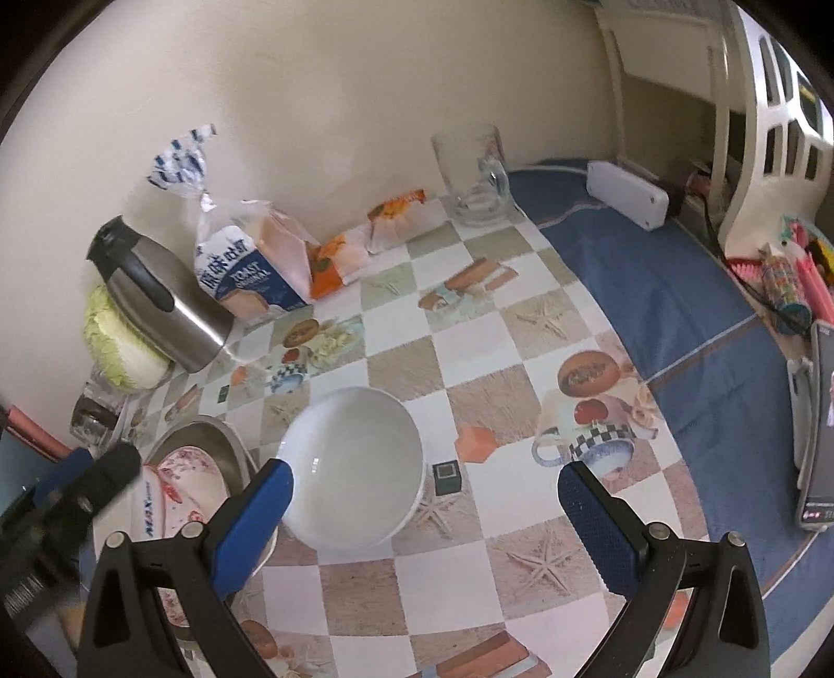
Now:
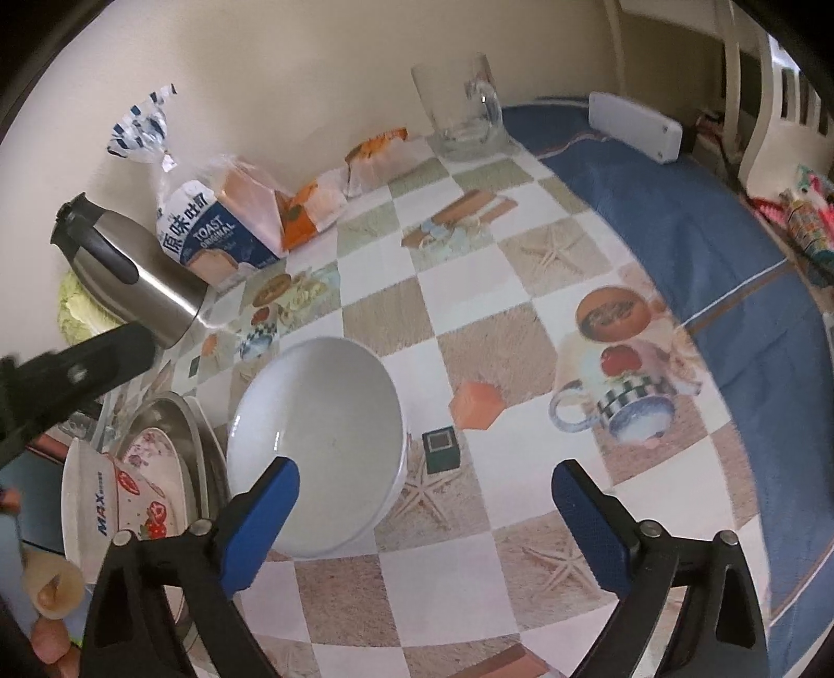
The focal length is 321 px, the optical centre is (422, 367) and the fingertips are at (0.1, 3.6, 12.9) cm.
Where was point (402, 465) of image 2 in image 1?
[421, 488]
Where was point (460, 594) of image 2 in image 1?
[458, 590]
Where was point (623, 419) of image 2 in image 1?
[589, 458]
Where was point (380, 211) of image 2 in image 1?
[400, 270]
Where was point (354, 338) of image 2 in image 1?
[380, 387]
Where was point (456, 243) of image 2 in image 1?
[464, 309]
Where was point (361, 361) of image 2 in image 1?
[391, 408]
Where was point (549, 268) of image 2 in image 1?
[539, 335]
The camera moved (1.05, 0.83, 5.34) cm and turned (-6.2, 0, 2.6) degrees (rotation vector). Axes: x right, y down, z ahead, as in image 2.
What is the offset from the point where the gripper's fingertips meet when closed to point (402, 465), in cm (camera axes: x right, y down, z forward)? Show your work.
Match in image 1: (421, 488)
Lens distortion: too large to triangulate
Estimated depth ~ 12.2 cm
Right of the camera ~ -0.8 cm
Down from the camera ~ 3.9 cm
From the fingertips = (right, down, depth) - fingertips = (-0.8, 3.9, 12.2) - (0.1, 3.6, 12.9) = (-0.9, 0.3, -0.7) cm
Would the fingertips close on that exact spot? yes
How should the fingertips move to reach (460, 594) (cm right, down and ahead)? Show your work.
Match in image 1: (458, 590)
Lens distortion: too large to triangulate
Estimated depth ~ 13.7 cm
Right of the camera ~ 2.0 cm
Down from the camera ~ 11.9 cm
From the fingertips = (right, down, depth) - fingertips = (2.0, 11.9, 13.7) - (0.1, 3.6, 12.9) = (1.9, 8.3, 0.8) cm
Would the fingertips close on that exact spot? no
